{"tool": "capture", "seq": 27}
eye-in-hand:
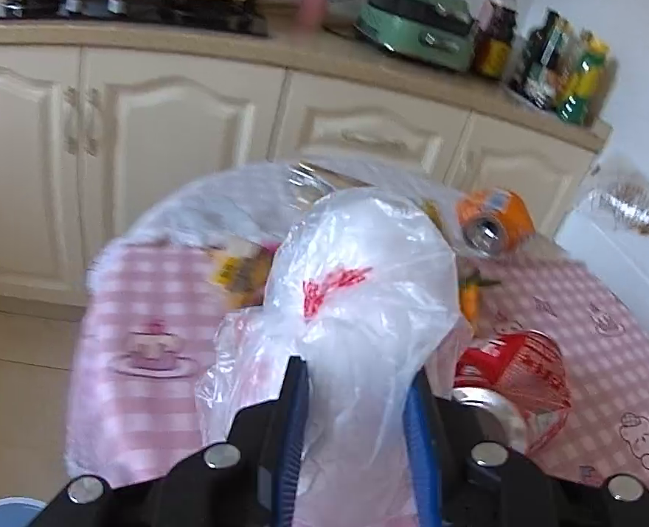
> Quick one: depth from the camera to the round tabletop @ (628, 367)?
38.5 cm
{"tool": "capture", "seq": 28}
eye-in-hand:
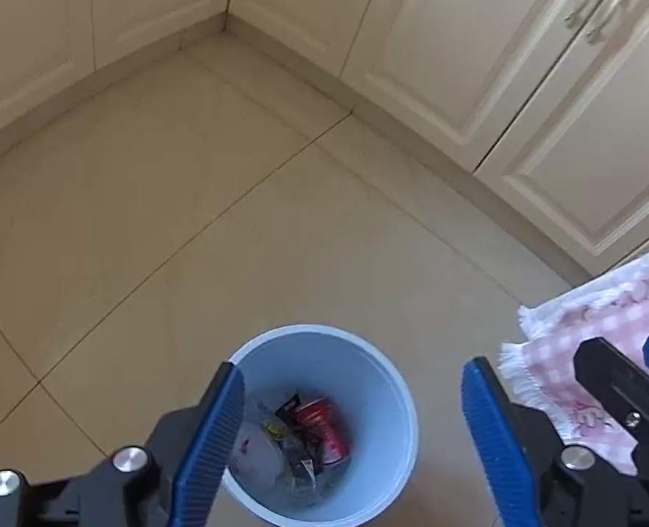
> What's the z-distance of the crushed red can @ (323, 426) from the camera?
67.5 cm
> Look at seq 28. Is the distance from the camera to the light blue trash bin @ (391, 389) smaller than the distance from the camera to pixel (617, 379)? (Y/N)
N
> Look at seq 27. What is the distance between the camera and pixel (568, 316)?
43.8 cm
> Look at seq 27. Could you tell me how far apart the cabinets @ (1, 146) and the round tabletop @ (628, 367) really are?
115.6 cm
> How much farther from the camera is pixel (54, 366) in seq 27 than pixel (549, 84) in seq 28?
23.7 cm
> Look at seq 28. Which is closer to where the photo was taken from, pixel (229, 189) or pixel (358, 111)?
Pixel (229, 189)
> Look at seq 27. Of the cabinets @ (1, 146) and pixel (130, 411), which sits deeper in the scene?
The cabinets @ (1, 146)
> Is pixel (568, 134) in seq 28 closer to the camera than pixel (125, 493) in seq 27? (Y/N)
N
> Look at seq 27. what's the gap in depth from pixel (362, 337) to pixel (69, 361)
90.6 cm
